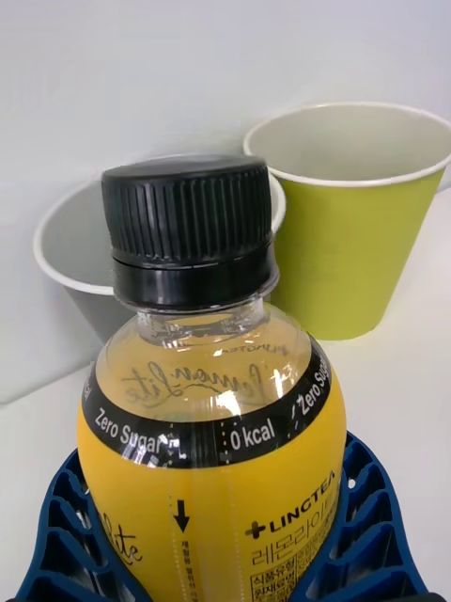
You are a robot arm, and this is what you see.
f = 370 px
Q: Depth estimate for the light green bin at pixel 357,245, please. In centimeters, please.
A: 34.9
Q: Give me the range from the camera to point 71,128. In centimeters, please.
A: 33.1
